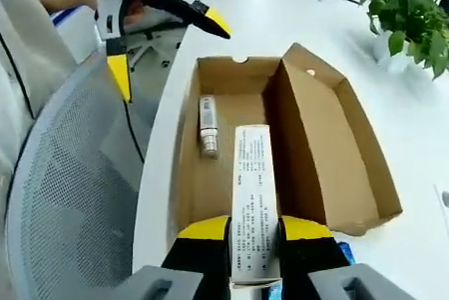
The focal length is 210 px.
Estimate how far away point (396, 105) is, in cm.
45.9
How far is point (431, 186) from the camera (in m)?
0.315
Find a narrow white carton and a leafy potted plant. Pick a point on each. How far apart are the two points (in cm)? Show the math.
Narrow white carton: at (255, 219), depth ~ 11.3 cm
Leafy potted plant: at (421, 31), depth ~ 38.9 cm
Gap across the image ~ 53.8 cm
Depth gap = 38.9 - 11.3 = 27.6 cm
Distance = sqrt(gap across the image**2 + depth gap**2) = sqrt(53.8**2 + 27.6**2) = 60.5 cm
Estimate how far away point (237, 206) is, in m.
0.120
